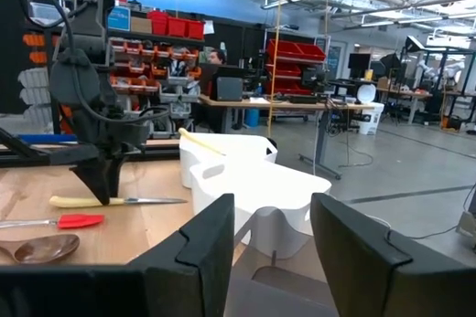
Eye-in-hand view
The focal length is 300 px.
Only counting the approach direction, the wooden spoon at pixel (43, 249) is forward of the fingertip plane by 18.8 cm.
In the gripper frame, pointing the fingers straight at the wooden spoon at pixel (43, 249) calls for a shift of 24.5 cm to the left and 17.0 cm down.
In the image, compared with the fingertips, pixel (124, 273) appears lower.
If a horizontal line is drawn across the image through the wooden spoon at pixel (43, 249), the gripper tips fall above it.
